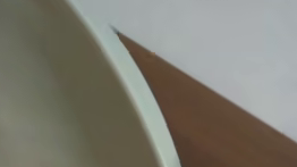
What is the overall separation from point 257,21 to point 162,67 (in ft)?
0.554

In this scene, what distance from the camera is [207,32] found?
1.911 ft

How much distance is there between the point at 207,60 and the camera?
0.611 m

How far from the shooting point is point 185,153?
1.640 feet

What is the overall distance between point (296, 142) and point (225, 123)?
183mm

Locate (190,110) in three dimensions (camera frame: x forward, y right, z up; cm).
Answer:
(57.3, 6.6, -4.3)

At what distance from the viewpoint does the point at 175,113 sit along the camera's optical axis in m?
0.550

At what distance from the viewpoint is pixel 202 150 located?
1.719 feet

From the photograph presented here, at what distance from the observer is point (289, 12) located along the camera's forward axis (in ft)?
1.761

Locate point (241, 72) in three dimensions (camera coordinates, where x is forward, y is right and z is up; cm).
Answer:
(61.1, 15.9, 1.9)

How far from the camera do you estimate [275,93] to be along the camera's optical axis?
622mm

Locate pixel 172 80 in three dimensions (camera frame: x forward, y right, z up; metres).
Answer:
(0.605, 0.042, 0.005)

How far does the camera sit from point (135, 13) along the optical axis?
1.930ft

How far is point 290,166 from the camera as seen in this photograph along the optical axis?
0.613 m
